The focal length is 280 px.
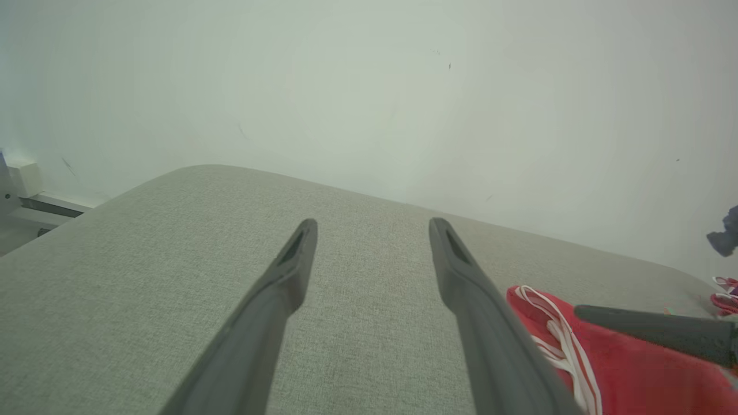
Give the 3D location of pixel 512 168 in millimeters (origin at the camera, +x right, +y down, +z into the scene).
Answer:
(315, -114, 616)

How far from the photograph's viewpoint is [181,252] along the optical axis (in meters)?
0.274

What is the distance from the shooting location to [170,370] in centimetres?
18.4

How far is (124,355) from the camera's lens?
0.184 metres

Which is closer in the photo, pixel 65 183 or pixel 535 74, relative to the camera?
pixel 535 74

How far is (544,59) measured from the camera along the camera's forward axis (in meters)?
0.520

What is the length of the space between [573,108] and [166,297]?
73.0 cm

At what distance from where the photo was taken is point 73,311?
0.201m

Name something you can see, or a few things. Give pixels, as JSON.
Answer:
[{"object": "garment", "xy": [635, 381]}]

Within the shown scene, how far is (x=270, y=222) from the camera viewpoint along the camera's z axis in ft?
1.123

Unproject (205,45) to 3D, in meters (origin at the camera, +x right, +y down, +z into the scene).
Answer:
(-0.325, -0.346, 0.536)

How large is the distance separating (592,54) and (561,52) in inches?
2.40

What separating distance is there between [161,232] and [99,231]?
2.43 inches

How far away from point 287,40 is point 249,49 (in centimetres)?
7.9

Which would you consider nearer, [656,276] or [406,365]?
[406,365]

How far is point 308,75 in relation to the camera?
0.552m

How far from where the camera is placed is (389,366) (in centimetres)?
21.6

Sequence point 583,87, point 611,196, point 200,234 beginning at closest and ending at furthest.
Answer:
point 200,234
point 583,87
point 611,196
